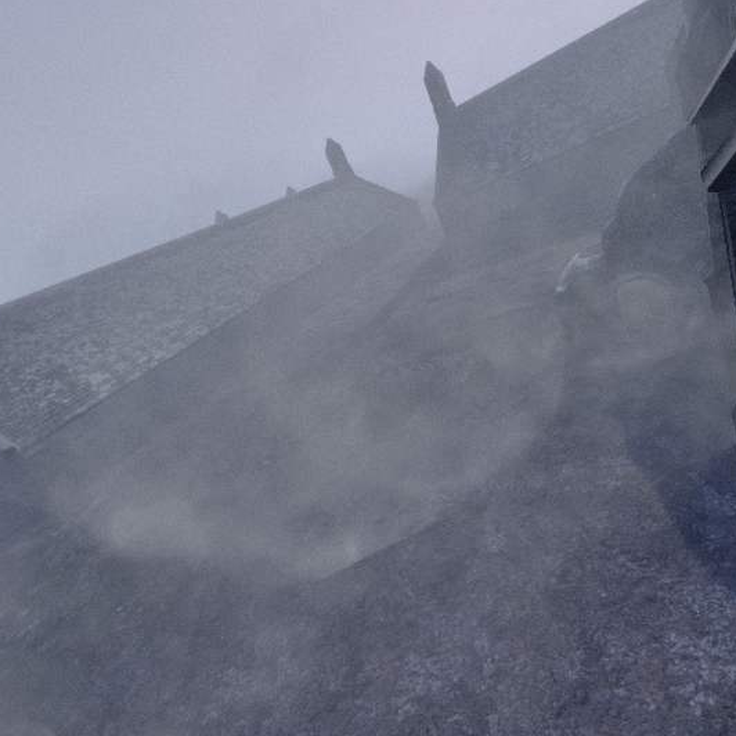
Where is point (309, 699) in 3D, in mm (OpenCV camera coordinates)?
(-853, 4825, 6432)

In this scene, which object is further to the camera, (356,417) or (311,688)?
(356,417)

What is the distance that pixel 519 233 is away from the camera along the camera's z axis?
89.9 feet

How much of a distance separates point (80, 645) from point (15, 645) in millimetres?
2749

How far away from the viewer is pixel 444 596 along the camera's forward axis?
273 inches

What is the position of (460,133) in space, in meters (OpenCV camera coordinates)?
(7.65, -19.44, 36.70)

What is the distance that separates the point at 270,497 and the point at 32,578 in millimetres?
8849

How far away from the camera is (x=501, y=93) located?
35.1m

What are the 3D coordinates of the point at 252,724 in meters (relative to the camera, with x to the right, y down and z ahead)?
(-1.69, 5.22, 6.48)

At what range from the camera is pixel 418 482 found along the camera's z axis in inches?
386

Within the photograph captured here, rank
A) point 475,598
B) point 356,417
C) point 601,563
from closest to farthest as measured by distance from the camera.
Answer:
1. point 601,563
2. point 475,598
3. point 356,417

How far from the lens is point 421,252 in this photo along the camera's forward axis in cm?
3720

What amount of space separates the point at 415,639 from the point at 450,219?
112ft

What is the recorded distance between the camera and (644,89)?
1093 inches

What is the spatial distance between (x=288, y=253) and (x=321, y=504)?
1124 inches

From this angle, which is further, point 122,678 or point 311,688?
point 122,678

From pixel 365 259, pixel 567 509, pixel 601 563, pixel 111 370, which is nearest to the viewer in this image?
pixel 601 563

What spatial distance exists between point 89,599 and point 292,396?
9593 mm

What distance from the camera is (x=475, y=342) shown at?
15.3 m

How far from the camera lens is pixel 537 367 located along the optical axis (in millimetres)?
11930

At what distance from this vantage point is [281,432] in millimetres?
15860

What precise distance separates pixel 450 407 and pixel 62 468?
58.6ft

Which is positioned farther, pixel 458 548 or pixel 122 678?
pixel 122 678
